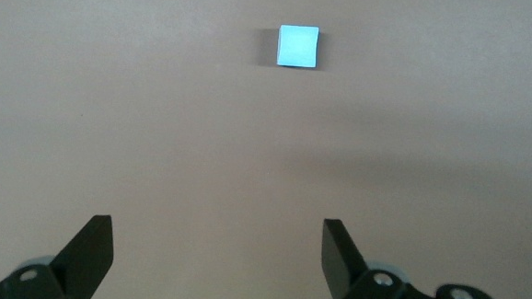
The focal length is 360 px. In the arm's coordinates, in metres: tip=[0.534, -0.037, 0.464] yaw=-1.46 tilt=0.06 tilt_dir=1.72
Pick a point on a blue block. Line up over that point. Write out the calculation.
Blue block: pixel (299, 46)
Where the gripper would land: (250, 115)
Error right in the picture ≈ 0.079 m
Error up in the picture ≈ 0.114 m
Picture right, in the arm's axes = (cos(yaw), sin(yaw)) = (cos(-1.46), sin(-1.46)) = (0.111, -0.994)
Picture up, in the arm's axes = (-sin(yaw), cos(yaw)) = (0.994, 0.111)
Move = error right * picture right + error up * picture up = 0.079 * (0.111, -0.994) + 0.114 * (0.994, 0.111) = (0.122, -0.066) m
Target = tip + move = (0.534, -0.037) + (0.122, -0.066) = (0.656, -0.103) m
Distance to move = sqrt(0.122^2 + (-0.066)^2) = 0.139 m
Lined up before the move (within 0.02 m)? 0.139 >= 0.02, so no
